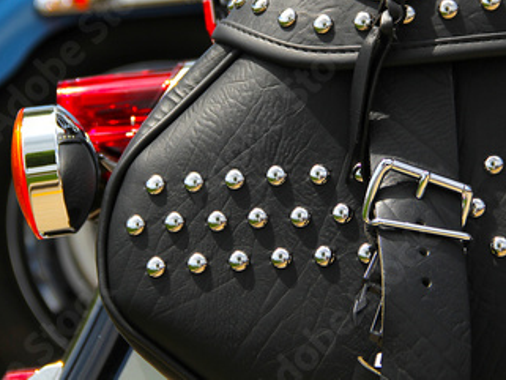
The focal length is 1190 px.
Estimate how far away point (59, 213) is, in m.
0.595
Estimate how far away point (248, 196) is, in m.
0.583
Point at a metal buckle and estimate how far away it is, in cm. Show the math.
Position in the image: (420, 194)
Edges: (368, 186), (468, 212)
Apparent size = sqrt((468 - 368)**2 + (212 - 186)**2) = 103 px
Actual size ~ 4.9 cm
Distance = focal length * actual size / apparent size = 1190 * 4.9 / 103 = 56.6 cm
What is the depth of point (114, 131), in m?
0.682
